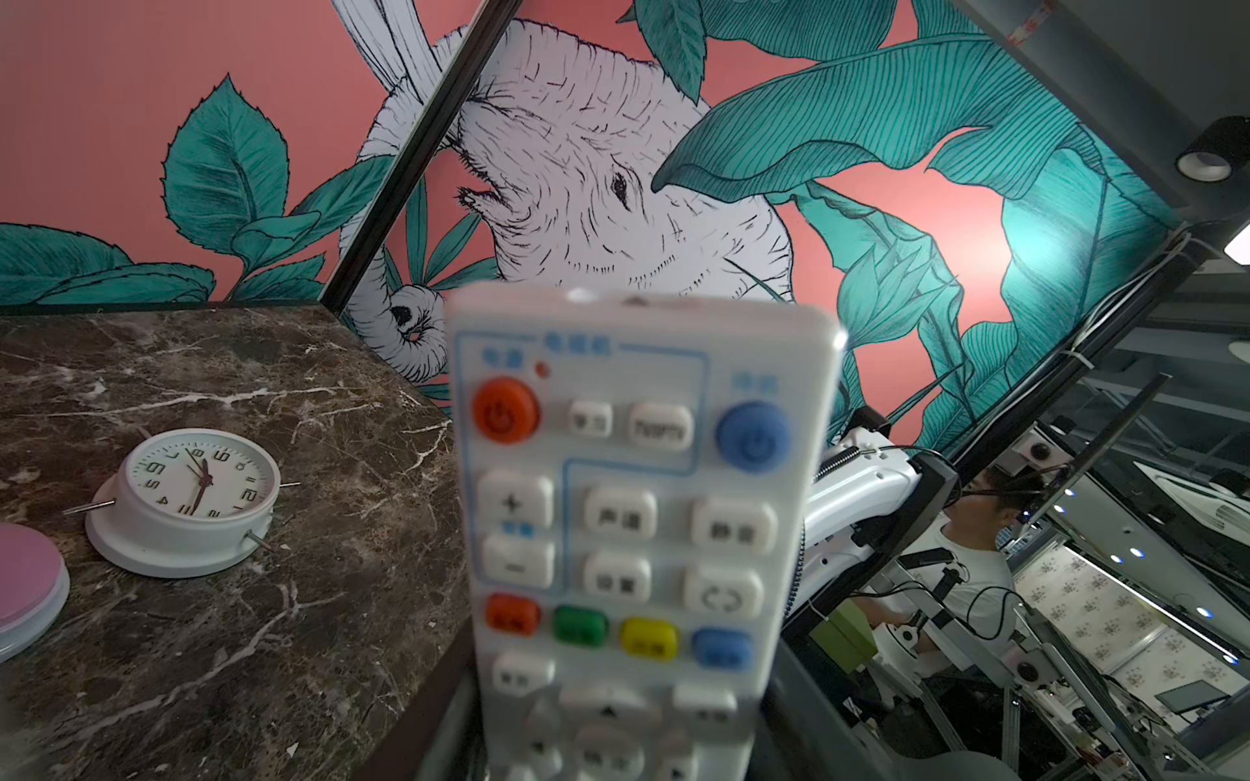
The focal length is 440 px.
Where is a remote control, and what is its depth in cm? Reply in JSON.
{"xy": [644, 411], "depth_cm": 5.2}
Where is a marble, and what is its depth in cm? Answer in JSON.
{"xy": [254, 671], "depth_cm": 33.2}
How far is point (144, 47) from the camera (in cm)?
41.0
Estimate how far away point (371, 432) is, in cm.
61.0
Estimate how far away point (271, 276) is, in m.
0.689
